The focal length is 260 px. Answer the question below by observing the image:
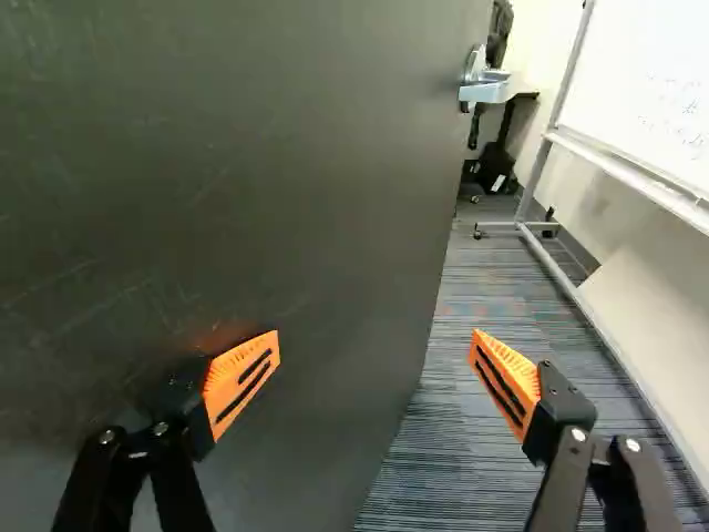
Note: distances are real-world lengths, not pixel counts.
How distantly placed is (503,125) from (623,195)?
1588 mm

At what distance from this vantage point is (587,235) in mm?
1536

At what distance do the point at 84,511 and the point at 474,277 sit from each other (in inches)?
64.57

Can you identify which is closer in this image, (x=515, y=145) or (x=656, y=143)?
(x=656, y=143)

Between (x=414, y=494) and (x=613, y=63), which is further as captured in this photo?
(x=613, y=63)

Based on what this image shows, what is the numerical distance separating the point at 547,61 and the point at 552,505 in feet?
9.274

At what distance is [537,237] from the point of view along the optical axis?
6.013 ft

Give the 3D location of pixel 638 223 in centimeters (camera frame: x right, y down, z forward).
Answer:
(128.2, -25.3, 120.5)

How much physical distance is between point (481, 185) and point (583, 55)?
140.8 centimetres

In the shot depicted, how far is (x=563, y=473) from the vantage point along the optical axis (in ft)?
0.287

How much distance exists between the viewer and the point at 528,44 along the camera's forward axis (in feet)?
7.189

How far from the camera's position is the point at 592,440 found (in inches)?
3.96

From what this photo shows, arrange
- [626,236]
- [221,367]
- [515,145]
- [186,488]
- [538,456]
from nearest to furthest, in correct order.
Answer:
[186,488] → [538,456] → [221,367] → [626,236] → [515,145]

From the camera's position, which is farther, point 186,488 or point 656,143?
point 656,143

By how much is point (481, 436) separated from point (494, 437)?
45mm

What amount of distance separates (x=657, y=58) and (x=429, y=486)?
1584 millimetres

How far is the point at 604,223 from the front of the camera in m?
1.419

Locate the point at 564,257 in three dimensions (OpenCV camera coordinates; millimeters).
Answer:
(1257, -124, 1645)

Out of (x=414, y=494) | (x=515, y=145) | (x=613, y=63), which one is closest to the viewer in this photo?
(x=414, y=494)

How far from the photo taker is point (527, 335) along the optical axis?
1222 millimetres

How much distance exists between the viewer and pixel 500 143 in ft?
8.477

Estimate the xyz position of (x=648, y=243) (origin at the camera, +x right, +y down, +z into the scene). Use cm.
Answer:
(115.1, -13.8, 104.1)

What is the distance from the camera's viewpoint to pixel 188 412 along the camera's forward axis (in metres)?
0.108
